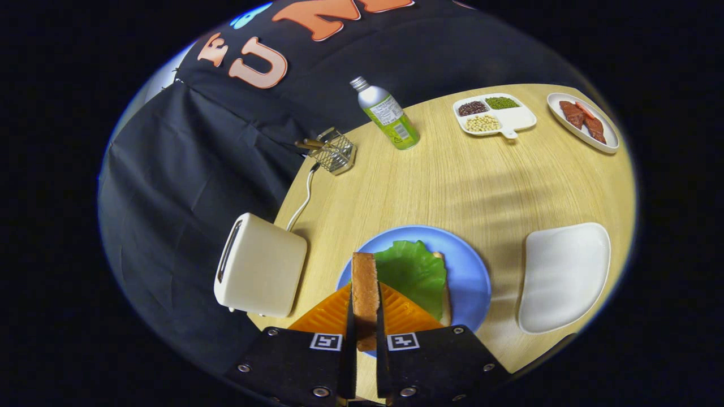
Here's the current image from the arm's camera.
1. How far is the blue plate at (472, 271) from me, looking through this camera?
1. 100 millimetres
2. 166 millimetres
2.
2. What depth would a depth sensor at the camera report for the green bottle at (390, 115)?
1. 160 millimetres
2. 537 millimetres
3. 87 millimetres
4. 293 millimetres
4.
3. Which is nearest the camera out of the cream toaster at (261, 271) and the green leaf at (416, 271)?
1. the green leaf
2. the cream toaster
1.
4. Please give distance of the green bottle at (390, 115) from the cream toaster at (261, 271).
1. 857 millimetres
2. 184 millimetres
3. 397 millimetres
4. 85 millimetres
3.
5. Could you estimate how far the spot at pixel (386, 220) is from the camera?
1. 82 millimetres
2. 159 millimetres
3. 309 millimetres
3.
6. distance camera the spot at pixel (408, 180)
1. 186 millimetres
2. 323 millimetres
2.
